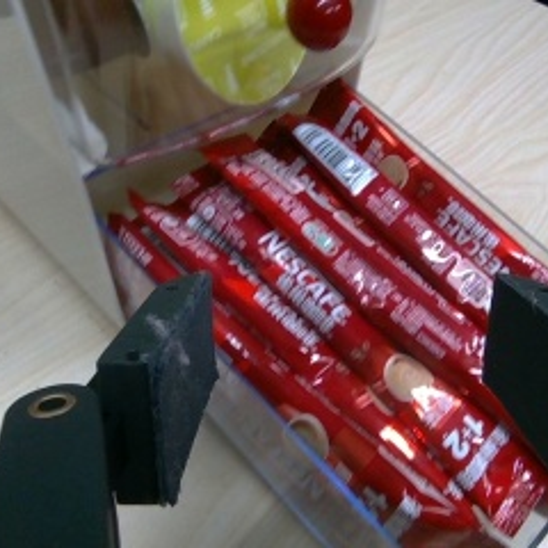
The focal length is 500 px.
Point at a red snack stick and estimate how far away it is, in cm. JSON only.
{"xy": [434, 254], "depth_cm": 17.9}
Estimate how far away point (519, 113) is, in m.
0.369
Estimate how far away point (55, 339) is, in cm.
21.2
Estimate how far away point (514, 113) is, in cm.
36.9
